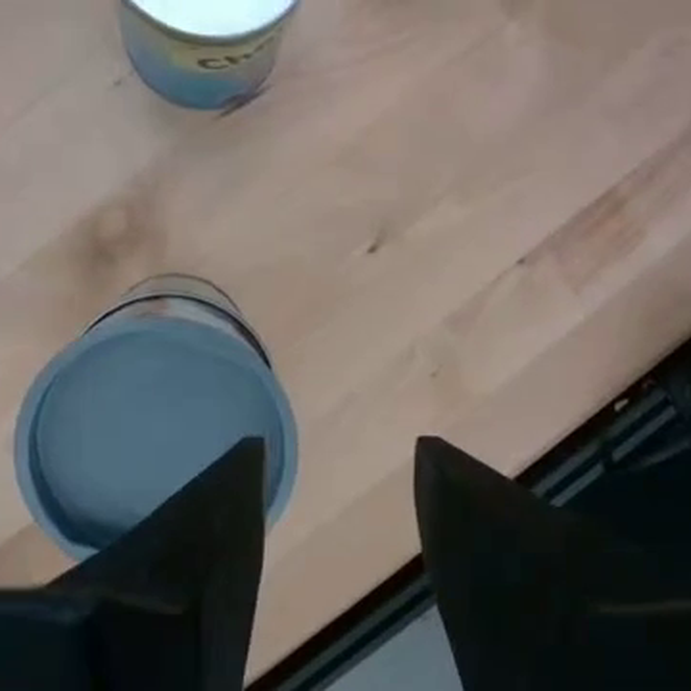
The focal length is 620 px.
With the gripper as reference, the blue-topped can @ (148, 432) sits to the left.
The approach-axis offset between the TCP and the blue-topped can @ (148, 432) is 4.2 centimeters.
